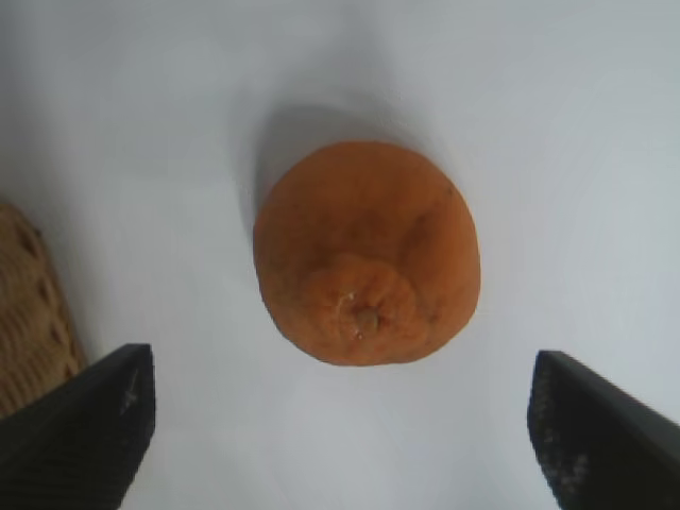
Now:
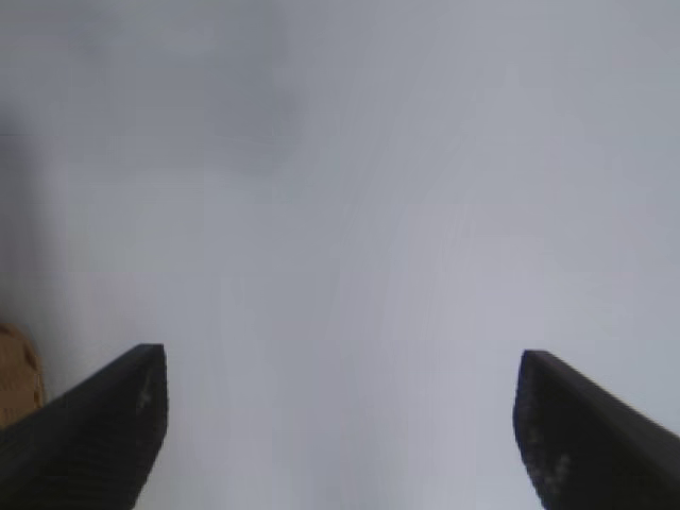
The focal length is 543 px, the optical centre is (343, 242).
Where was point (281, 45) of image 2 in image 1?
out of view
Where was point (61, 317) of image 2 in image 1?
[74, 161]
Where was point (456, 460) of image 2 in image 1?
[611, 344]
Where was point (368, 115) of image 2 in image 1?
out of view
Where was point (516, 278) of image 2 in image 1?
out of view
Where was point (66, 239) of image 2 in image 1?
[62, 52]
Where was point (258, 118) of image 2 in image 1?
out of view
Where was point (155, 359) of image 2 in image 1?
on the gripper
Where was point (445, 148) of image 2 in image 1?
out of view
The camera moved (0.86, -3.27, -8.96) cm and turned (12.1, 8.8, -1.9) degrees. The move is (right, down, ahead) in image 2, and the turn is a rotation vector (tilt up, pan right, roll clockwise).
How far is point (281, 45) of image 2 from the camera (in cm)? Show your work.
In image 1: out of view, so can't triangulate
Depth ≈ 29.4 cm
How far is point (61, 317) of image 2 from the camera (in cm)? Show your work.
In image 1: (74, 161)
Lens distortion: small
With the camera's turn undone = (74, 161) rotated by (-12.1, -8.8, 1.9) degrees = (-34, 263)
Shift in x = -34 - 61 = -95 px
Pixels from centre = -34 - 343 = -377 px
Depth = (focal length * move right - pixels from centre * move ahead) / shift = (543 * 0.86 - (-377) * (-8.96)) / (-95) = (466.98 - 3377.92) / (-95) = -2910.94 / (-95) = 30.6 cm
